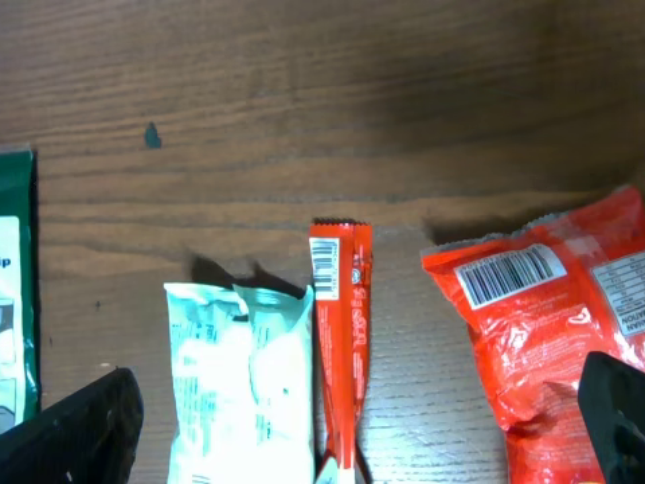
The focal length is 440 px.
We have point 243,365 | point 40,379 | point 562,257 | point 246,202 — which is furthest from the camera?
point 40,379

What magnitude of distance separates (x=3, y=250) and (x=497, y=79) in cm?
29.8

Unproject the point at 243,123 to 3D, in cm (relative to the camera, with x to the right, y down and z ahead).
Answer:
(-4.4, -6.8, 25.2)

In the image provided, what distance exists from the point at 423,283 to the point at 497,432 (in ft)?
0.280

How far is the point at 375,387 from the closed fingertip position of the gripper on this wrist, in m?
0.146

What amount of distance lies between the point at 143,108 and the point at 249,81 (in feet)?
0.219

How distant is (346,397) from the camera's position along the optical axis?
0.715 feet

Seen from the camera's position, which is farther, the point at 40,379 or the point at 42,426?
the point at 40,379

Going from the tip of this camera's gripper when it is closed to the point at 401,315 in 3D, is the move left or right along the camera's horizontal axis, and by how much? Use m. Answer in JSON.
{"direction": "right", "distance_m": 0.036}

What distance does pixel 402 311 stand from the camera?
9.09 inches

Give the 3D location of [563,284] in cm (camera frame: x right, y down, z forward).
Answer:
(10.5, 1.8, 18.2)

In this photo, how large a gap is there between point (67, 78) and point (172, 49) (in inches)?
2.76

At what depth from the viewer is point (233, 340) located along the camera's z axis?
0.221 m

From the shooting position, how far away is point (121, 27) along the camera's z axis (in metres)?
0.269

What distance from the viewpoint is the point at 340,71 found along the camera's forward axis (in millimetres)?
241

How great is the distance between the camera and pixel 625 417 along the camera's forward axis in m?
0.077

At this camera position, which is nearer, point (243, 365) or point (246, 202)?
point (243, 365)

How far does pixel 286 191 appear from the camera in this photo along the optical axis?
0.805ft

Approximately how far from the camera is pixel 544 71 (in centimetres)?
22.0

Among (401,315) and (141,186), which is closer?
(401,315)

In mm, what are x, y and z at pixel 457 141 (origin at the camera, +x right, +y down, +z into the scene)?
(72, -53, 228)

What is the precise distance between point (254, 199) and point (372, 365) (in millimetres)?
112

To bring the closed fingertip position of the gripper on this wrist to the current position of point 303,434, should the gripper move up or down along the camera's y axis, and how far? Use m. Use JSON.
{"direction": "down", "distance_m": 0.062}

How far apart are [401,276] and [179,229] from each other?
0.425ft

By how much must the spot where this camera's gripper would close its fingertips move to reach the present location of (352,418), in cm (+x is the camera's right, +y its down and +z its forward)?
(1.0, 5.4, 12.3)

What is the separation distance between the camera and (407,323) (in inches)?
9.05

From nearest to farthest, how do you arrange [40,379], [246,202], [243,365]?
1. [243,365]
2. [246,202]
3. [40,379]
